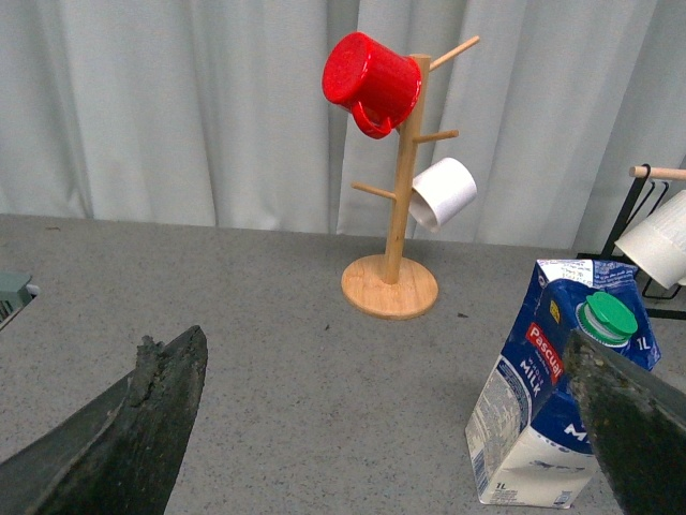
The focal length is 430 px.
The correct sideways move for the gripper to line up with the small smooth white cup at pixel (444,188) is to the right.
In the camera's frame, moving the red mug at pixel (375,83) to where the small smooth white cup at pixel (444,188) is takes 3.5 inches to the right, 2.9 inches down and 4.7 inches forward.
